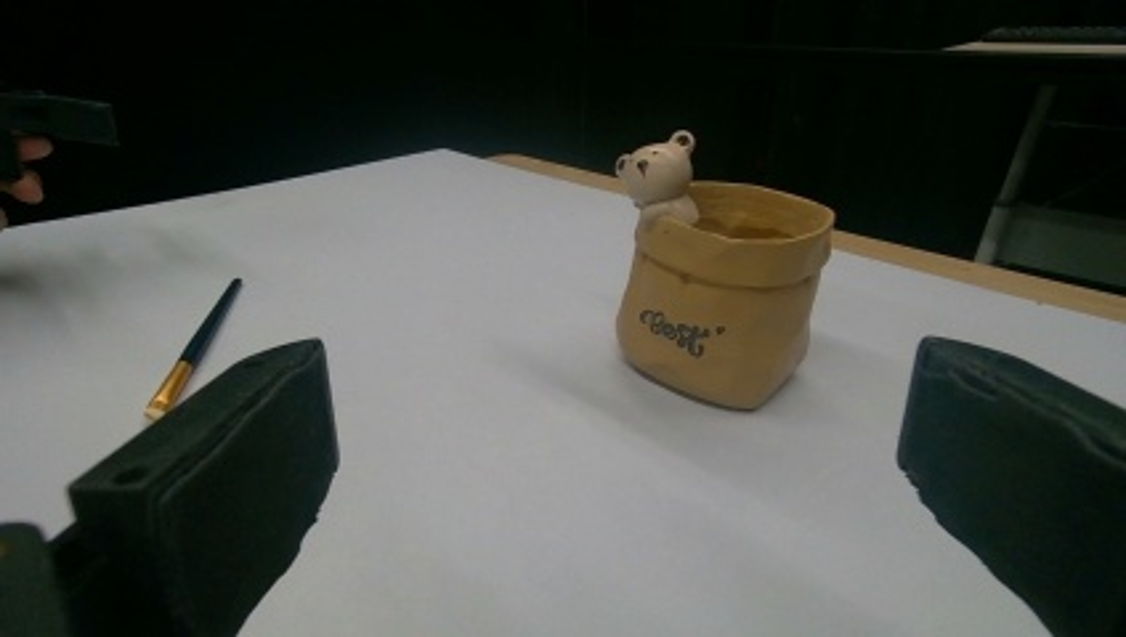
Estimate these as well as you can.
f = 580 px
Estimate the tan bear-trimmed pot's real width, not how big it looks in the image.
74 mm
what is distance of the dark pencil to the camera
253 mm
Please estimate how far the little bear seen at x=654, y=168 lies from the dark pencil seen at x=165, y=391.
231 mm
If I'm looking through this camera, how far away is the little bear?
224 mm
